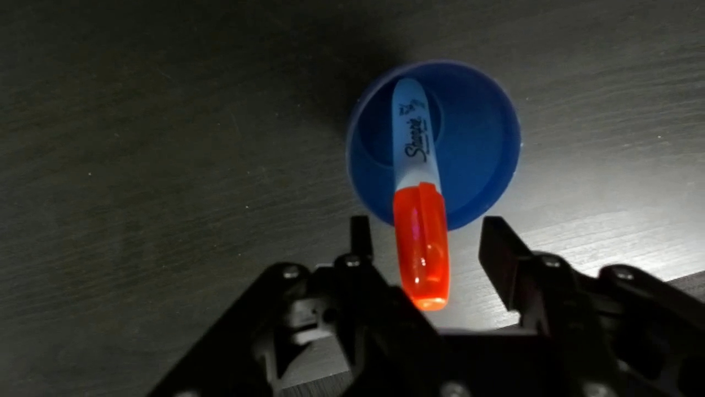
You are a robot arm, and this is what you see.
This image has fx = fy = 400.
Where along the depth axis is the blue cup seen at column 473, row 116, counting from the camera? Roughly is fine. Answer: Somewhere near 0.20 metres.
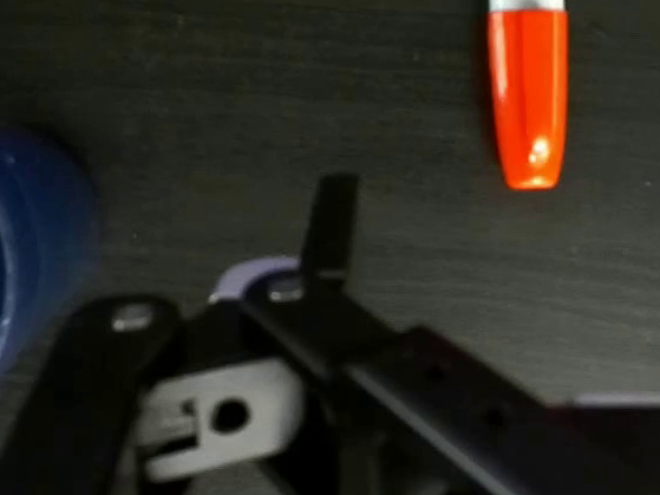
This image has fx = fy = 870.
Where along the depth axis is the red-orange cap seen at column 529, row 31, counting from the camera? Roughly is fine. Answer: Somewhere near 0.25 metres.
